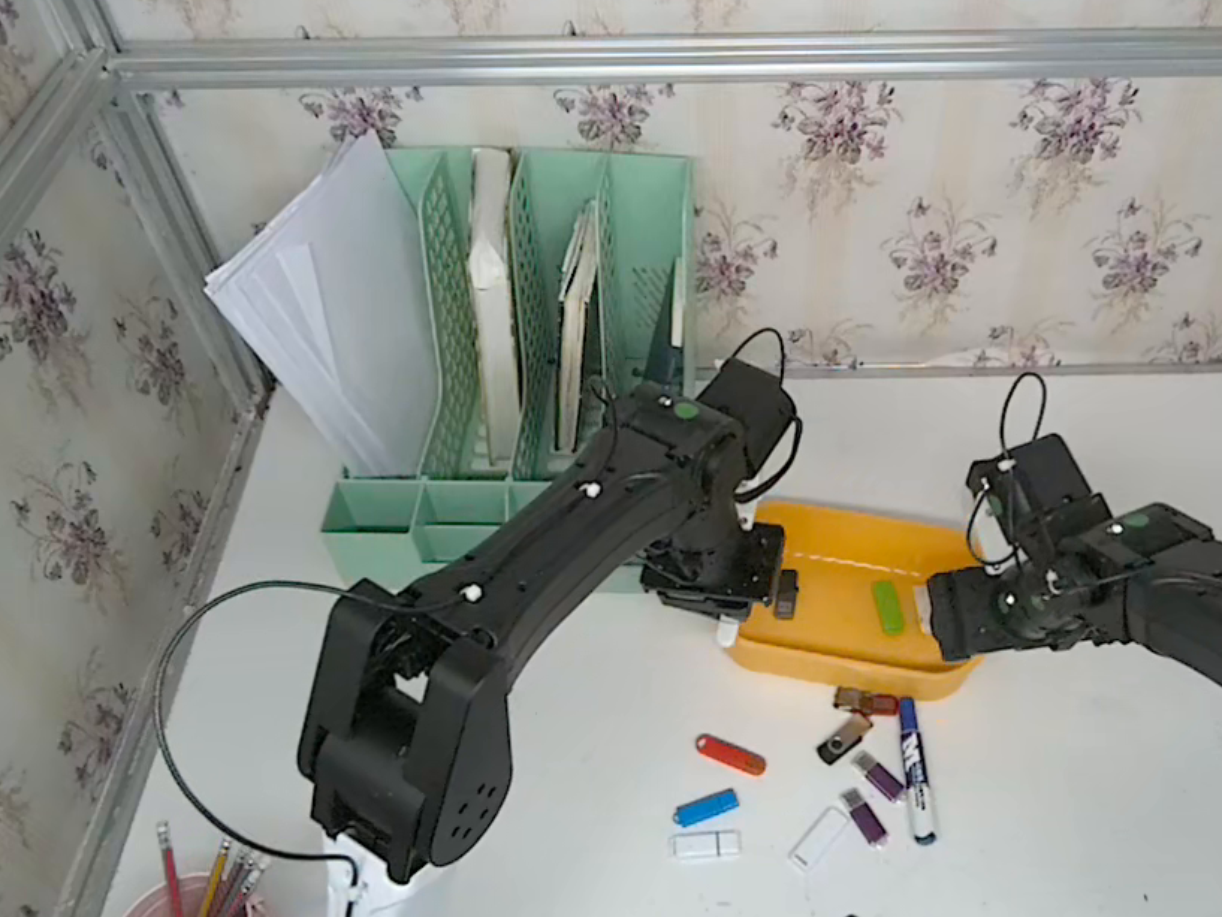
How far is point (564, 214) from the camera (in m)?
1.082
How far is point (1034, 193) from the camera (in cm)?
111.6
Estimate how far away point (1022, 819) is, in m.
0.908
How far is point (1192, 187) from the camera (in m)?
1.111
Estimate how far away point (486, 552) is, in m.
0.566
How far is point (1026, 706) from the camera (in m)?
0.970
